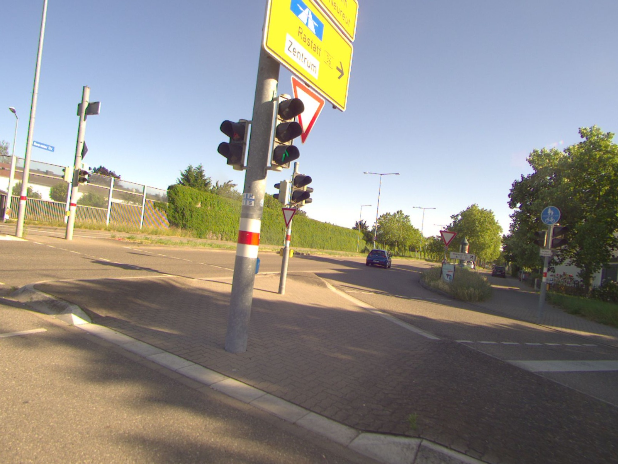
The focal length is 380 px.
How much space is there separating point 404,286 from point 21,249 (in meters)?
14.4

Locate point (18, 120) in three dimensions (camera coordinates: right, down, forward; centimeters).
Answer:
(-2358, -868, 3157)

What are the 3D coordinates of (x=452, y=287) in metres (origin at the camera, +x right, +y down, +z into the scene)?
(5.90, 2.18, 15.48)

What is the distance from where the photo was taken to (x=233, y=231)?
5213 centimetres

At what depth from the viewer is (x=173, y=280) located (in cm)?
913

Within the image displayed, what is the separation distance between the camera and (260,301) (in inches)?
335

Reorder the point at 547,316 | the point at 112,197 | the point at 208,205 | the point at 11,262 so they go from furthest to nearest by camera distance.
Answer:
the point at 208,205
the point at 112,197
the point at 547,316
the point at 11,262

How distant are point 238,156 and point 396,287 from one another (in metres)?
13.0

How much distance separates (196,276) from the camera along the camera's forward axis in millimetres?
11207

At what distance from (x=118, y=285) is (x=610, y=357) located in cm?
1010

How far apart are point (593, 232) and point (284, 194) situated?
21580 mm

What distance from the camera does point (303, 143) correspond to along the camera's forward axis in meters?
4.98

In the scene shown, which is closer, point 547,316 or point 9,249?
point 9,249

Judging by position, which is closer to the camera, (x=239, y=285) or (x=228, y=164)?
(x=228, y=164)

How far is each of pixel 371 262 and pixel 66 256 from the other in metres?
22.7

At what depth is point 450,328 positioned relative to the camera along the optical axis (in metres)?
8.62

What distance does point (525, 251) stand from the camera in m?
28.5

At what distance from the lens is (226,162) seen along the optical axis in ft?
16.1

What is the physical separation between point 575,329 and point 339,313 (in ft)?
25.2

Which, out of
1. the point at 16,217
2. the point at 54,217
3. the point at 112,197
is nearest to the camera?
the point at 16,217

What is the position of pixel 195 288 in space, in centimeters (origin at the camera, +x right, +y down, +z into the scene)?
(-268, 128, 904)

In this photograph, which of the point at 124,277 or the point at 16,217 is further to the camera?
the point at 16,217

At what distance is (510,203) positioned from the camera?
28974mm
